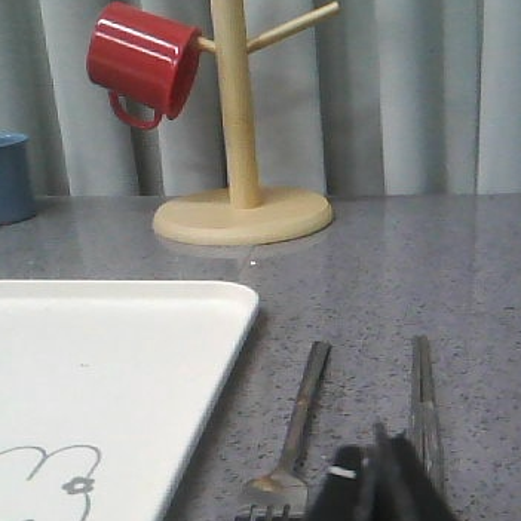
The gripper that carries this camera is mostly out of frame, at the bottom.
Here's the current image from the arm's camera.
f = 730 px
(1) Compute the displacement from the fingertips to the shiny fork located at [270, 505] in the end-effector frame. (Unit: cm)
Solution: Estimate: 3.7 cm left, 9.0 cm down and 12.2 cm forward.
